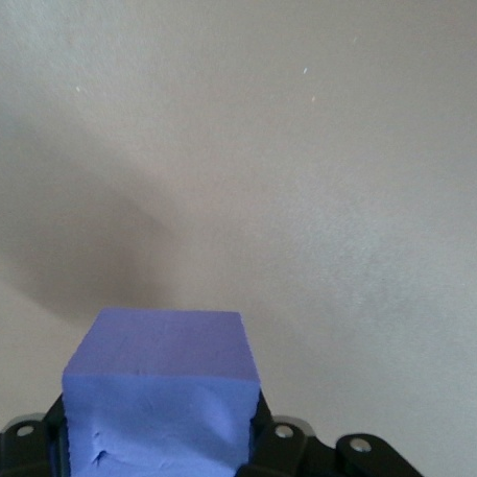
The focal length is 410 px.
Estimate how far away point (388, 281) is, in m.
0.244
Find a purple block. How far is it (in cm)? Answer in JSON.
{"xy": [162, 386], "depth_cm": 11.7}
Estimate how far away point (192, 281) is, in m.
0.242
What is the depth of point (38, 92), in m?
0.210
